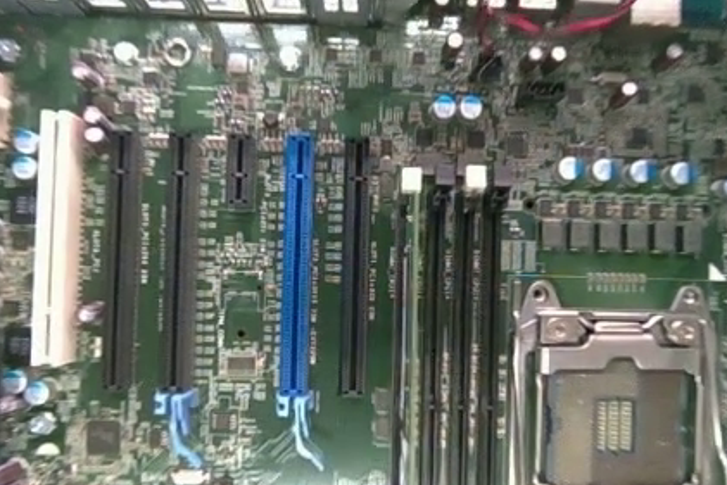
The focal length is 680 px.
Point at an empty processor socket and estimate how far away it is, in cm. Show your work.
Pixel: (624, 434)
Endpoints: (510, 422), (719, 427)
Apparent span = sqrt((719 - 510)^2 + (427 - 422)^2) = 209 px
Physical span ≈ 7.7 cm
Distance from the camera = focal length * physical span / apparent span = 680 * 7.7 / 209 = 25.1 cm
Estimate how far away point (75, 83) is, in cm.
24.1
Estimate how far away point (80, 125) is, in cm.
23.4
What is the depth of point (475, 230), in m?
0.244
